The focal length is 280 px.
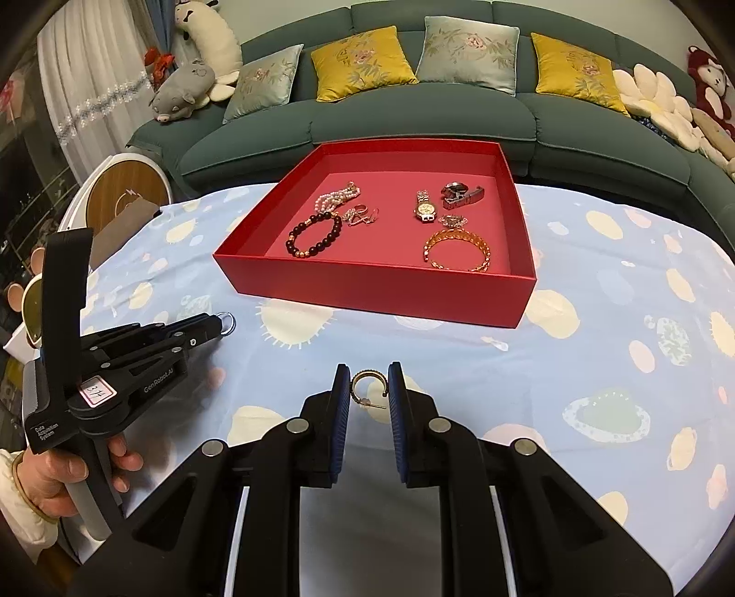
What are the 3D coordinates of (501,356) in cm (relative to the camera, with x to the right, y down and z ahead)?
(8.6, 3.8, 16.5)

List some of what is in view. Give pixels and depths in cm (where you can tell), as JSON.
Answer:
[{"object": "planet-print cloth", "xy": [573, 367], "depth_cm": 14.7}, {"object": "gold hoop earring", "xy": [367, 384]}, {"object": "dark bead bracelet", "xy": [314, 233]}, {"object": "open box", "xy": [376, 284], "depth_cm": 18.1}, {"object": "pearl strand", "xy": [337, 196]}, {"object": "amber bangle", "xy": [457, 250]}]

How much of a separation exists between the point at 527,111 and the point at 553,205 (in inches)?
24.93

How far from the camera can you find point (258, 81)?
0.98m

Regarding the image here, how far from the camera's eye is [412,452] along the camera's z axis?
70 millimetres

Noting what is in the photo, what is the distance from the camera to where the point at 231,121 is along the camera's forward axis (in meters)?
1.08

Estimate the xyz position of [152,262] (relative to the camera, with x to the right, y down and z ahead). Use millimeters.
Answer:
(-321, -53, 331)

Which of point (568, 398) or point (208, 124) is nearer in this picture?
point (568, 398)

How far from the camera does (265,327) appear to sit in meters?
0.21

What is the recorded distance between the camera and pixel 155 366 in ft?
0.40

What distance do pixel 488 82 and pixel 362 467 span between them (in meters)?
1.22

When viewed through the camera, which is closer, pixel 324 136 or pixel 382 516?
pixel 382 516

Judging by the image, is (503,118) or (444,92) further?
(444,92)

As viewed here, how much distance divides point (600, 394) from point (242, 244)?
12.24 inches

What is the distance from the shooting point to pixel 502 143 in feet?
2.15

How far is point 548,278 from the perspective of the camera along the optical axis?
0.647 ft

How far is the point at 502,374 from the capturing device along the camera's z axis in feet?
0.51

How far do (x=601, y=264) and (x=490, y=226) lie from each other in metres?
0.12
